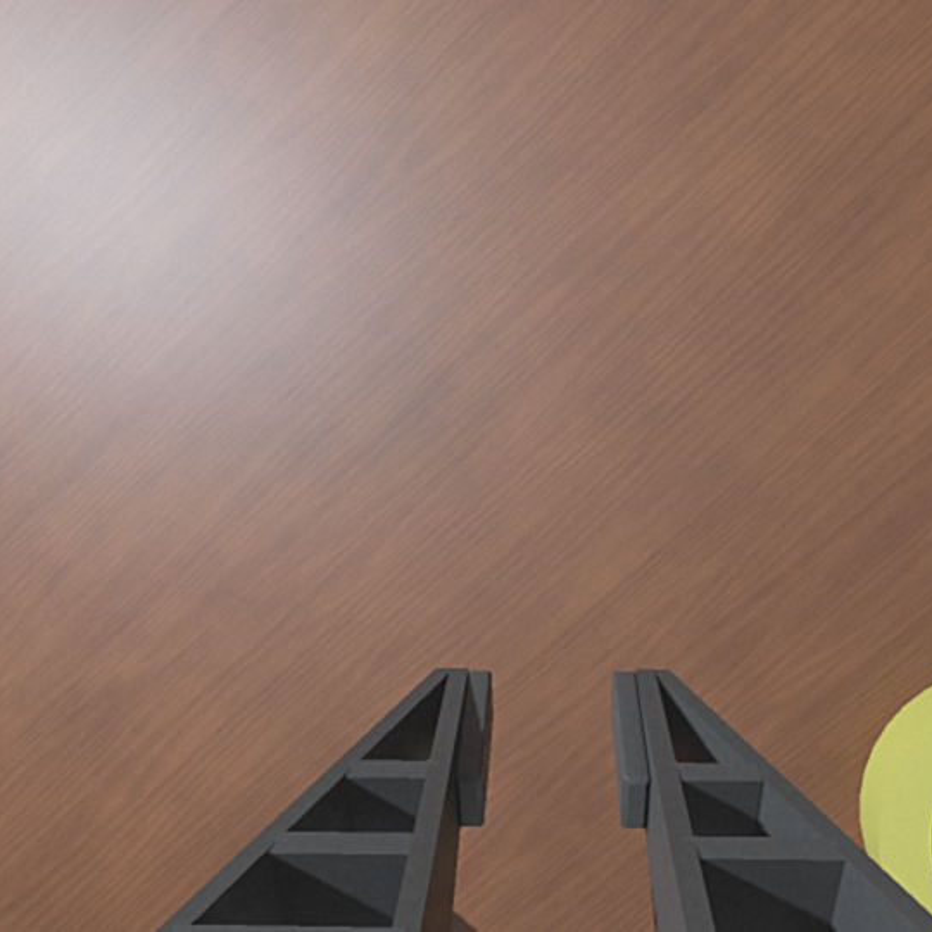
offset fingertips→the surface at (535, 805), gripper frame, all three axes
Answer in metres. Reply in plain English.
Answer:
0.003 m to the left, 0.201 m down and 0.160 m forward in the hand's frame.
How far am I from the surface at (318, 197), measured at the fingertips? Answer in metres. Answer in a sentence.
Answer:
I'd put it at 0.293 m.
